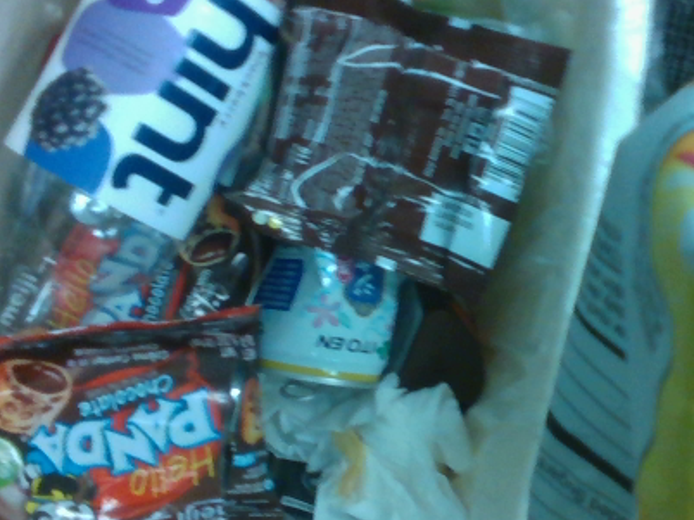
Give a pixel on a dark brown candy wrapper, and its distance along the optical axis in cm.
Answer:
[396,121], 36.1 cm

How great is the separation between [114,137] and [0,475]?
11.1cm

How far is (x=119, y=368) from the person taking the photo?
0.352 m

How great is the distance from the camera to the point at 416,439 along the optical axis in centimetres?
38.2

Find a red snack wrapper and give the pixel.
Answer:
[119,439]

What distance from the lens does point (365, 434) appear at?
0.385 m

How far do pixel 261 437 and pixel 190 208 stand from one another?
3.27 inches

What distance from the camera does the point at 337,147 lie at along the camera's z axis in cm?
36.1

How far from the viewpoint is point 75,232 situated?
36.9 cm

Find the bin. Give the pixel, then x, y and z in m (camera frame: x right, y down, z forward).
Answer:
(610, 87), at (0.083, -0.055, 0.329)

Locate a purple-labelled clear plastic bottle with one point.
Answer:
(154, 52)

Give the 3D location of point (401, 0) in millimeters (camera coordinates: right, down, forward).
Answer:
(18, -87, 354)

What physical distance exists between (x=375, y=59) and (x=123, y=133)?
0.086 metres

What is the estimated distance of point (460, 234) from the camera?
363 mm

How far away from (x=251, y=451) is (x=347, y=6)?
0.155 metres

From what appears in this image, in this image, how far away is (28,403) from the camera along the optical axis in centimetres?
34.1

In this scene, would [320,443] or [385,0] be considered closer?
[385,0]

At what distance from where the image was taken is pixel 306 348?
0.372 meters

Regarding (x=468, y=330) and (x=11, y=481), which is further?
(x=468, y=330)

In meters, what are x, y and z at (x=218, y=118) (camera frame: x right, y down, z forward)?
(-0.041, -0.046, 0.343)
